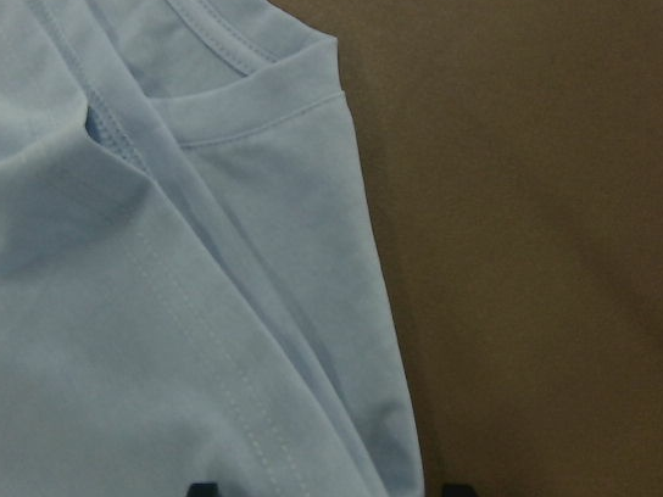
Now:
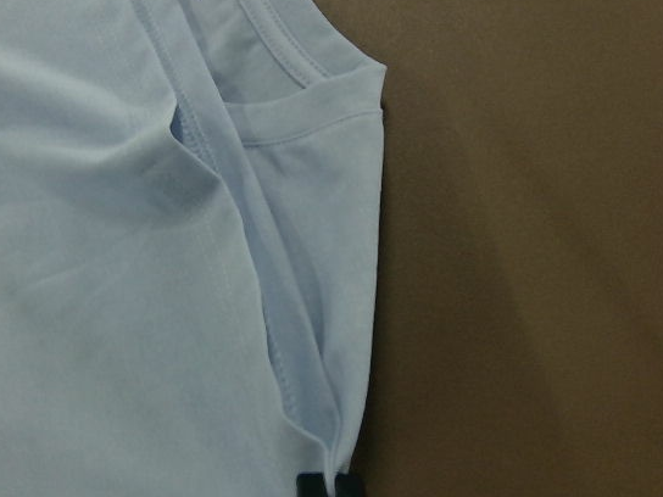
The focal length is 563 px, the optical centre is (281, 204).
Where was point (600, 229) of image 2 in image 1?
out of view
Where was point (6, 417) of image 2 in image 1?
out of view
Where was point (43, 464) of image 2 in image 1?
out of view
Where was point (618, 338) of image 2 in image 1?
out of view
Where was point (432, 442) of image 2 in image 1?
out of view
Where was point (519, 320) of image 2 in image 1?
out of view
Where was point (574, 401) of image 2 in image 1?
out of view
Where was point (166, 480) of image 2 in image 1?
out of view
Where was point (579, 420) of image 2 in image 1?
out of view
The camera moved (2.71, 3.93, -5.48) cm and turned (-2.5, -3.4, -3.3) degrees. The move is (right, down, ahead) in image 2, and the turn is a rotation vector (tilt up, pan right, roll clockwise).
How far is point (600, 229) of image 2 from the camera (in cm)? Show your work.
Match in image 1: out of view, so can't triangulate
Depth: about 19.3 cm
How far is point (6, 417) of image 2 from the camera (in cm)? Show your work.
Match in image 1: out of view, so can't triangulate
Depth: about 21.8 cm
